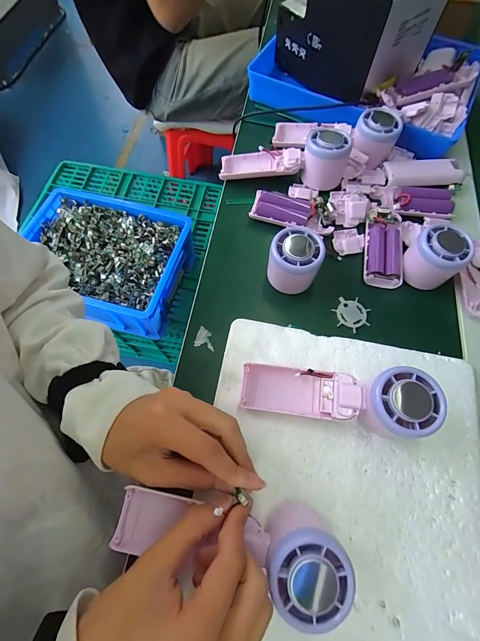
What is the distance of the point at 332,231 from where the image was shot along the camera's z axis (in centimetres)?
37.5

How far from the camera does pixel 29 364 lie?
28.3cm

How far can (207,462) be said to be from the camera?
213 millimetres

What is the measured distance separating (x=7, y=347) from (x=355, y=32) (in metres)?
0.534

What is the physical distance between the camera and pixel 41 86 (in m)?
1.567

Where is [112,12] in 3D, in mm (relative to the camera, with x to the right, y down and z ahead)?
(-274, -660, 652)

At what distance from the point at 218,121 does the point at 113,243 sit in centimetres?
49.6

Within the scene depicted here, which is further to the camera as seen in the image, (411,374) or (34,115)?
(34,115)

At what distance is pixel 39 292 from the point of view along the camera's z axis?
1.011 feet

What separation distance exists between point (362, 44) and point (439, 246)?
0.293 meters

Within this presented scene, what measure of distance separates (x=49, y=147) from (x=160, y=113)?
1.201 m

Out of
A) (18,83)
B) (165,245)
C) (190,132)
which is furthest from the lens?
(18,83)

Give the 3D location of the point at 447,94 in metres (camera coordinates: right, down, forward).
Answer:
(0.282, -0.308, 0.413)

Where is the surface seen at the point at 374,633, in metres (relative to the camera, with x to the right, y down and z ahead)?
(0.101, 0.235, 0.228)

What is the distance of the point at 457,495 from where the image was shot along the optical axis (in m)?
0.263

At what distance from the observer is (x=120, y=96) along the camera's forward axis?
1.434 meters

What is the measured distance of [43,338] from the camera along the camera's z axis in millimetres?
286

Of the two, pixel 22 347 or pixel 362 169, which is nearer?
pixel 22 347

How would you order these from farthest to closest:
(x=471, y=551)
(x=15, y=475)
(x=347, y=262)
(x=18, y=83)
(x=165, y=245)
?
1. (x=18, y=83)
2. (x=165, y=245)
3. (x=347, y=262)
4. (x=471, y=551)
5. (x=15, y=475)

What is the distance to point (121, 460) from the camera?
23.3 cm

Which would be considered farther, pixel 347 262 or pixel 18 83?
pixel 18 83

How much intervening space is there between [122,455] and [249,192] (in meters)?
0.339

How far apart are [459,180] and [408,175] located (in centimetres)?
6.8
